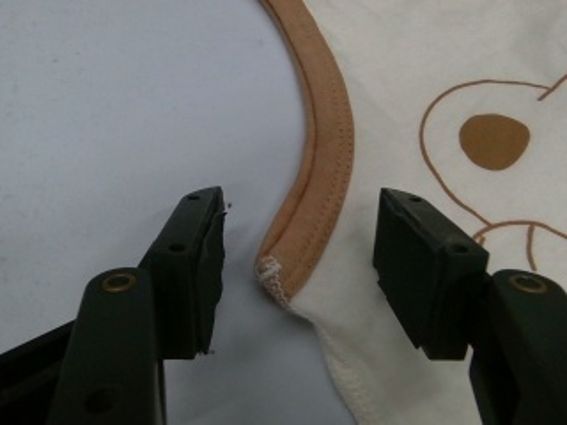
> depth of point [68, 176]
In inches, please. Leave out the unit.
4.7
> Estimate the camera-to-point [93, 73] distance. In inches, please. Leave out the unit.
5.3
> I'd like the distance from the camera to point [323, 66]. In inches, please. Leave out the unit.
5.4
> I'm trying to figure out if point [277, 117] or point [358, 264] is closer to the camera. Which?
point [358, 264]
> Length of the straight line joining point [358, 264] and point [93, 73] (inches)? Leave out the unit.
4.5
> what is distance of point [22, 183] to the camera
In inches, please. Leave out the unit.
4.6
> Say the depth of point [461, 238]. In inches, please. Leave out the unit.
2.9
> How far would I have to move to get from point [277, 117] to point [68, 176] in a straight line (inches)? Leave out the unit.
2.7
